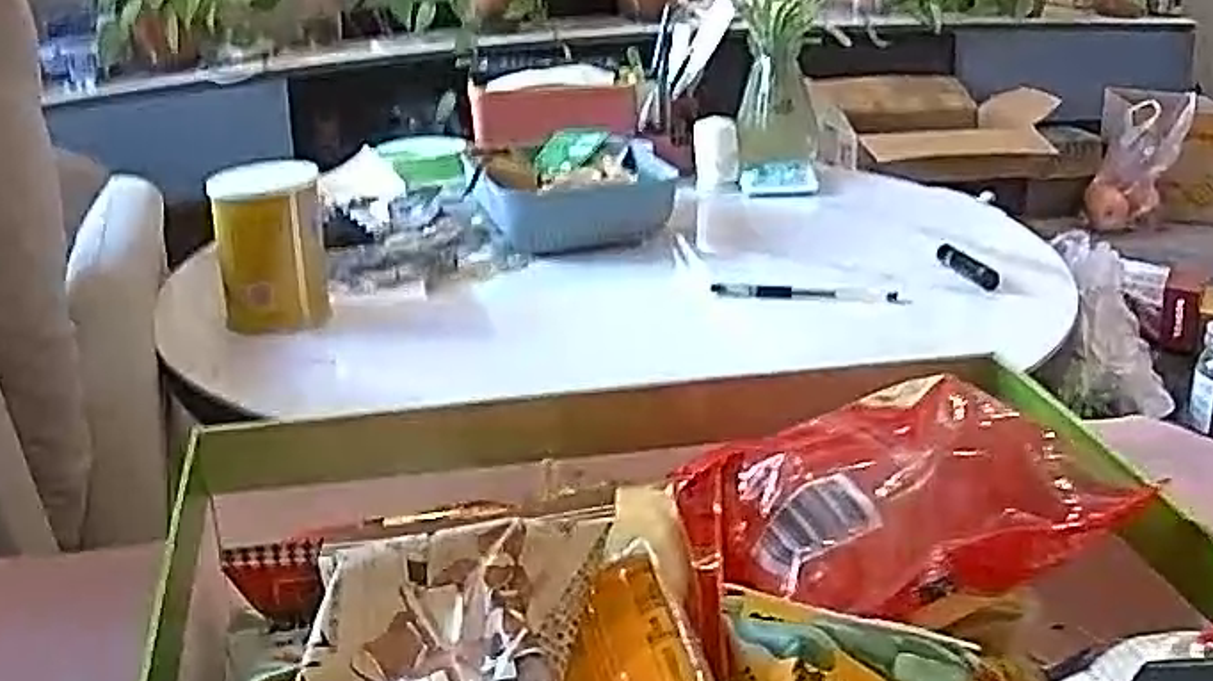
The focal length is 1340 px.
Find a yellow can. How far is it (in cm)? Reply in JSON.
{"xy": [271, 248], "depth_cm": 96.9}
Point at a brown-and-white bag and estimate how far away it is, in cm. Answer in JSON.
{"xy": [427, 656], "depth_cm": 28.8}
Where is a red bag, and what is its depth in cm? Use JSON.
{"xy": [890, 488], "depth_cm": 32.0}
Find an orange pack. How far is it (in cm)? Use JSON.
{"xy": [632, 674], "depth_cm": 28.2}
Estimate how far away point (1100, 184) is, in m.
2.443
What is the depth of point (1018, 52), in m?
2.494
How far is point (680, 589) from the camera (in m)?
0.309
